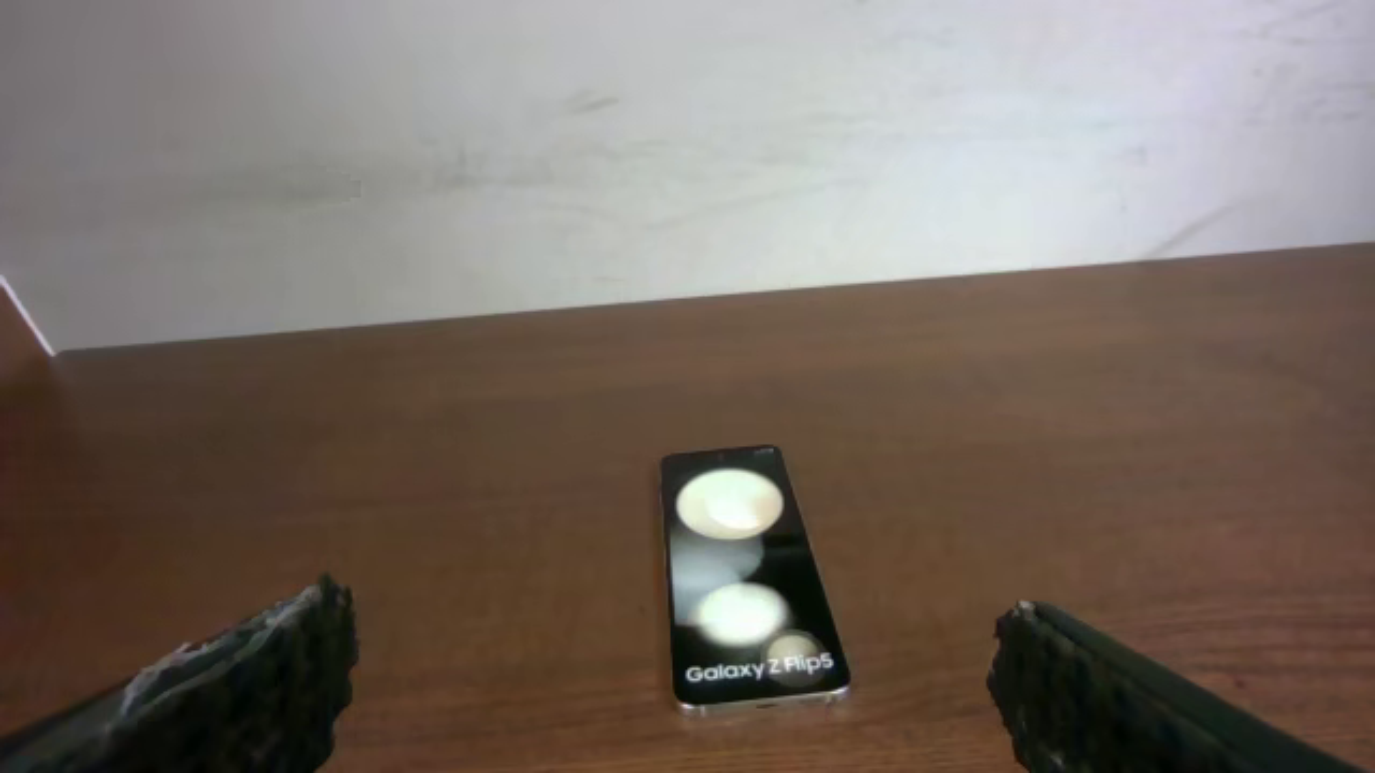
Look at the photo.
width across the phone near <753, 625> (inches): 2.7
